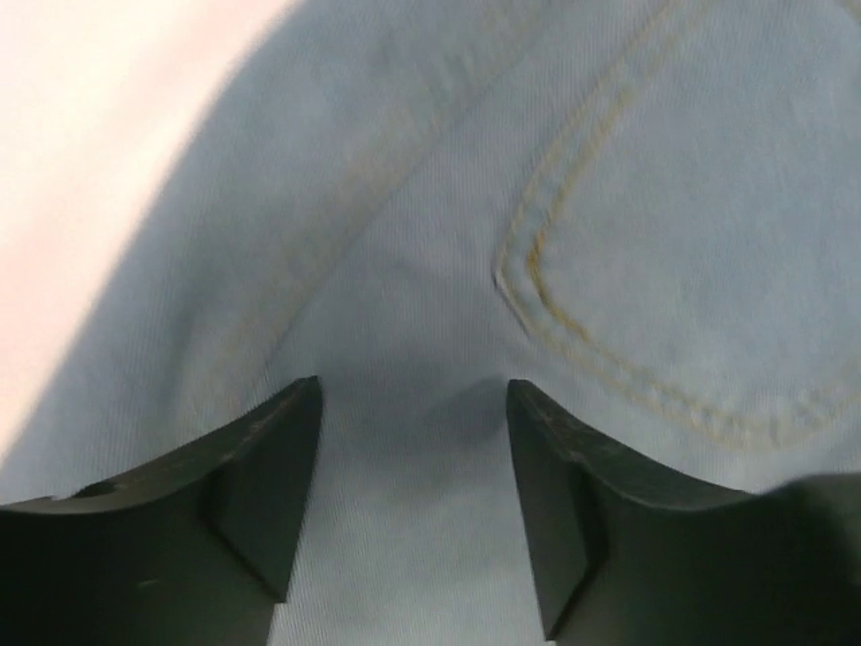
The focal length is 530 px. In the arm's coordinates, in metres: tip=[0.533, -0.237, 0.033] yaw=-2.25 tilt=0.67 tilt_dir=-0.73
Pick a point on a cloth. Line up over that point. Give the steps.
Cloth: at (435, 202)
Where the gripper would land: (408, 381)
Gap right in the image: about 0.007 m
Gap up in the image: about 0.050 m
Image right, in the arm's axes = (cos(yaw), sin(yaw)) = (cos(-2.25), sin(-2.25)) = (-0.628, -0.778)
Image up, in the arm's axes = (-sin(yaw), cos(yaw)) = (0.778, -0.628)
Move = gap right * image right + gap up * image up = 0.007 * (-0.628, -0.778) + 0.050 * (0.778, -0.628) = (0.035, -0.037) m
Goal = tip + move = (0.533, -0.237) + (0.035, -0.037) = (0.568, -0.274) m
Distance to move = sqrt(0.035^2 + (-0.037)^2) = 0.051 m
Lined up already (within 0.02 m)? 0.051 >= 0.02, so no
